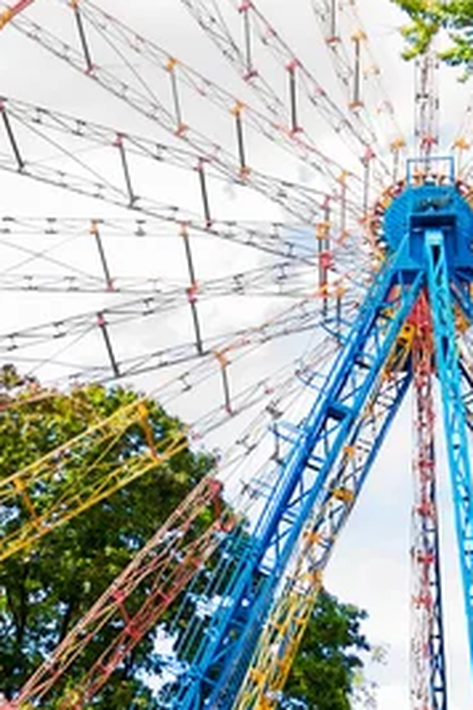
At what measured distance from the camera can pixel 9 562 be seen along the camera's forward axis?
27250 mm

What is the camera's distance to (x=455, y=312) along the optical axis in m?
20.2

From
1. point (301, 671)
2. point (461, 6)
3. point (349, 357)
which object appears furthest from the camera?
point (301, 671)

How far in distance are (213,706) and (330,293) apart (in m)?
5.46

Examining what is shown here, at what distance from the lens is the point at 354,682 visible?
3504 cm

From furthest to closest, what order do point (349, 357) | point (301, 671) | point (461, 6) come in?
point (301, 671)
point (349, 357)
point (461, 6)

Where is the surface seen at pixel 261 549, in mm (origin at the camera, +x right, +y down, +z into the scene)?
(314, 2454, 20360)

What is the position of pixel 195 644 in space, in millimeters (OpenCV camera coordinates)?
(-608, 4225, 23450)

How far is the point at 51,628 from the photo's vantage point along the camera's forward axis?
89.9 ft

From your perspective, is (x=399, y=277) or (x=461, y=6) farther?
(x=399, y=277)

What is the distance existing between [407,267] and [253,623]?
16.0 ft

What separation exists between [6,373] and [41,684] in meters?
4.43

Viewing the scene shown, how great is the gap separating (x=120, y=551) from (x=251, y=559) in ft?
24.7

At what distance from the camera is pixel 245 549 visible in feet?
67.8

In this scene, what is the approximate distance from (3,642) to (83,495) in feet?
9.20

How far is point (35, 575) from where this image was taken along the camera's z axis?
2725 centimetres

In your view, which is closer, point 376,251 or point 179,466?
point 376,251

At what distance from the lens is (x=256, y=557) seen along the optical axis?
20.3 meters

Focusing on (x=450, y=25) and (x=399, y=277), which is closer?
(x=450, y=25)

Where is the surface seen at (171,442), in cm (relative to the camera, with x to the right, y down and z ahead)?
(-87, 116, 2117)

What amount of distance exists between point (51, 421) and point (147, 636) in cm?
416

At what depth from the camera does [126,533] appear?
91.6 feet

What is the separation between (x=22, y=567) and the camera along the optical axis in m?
27.2
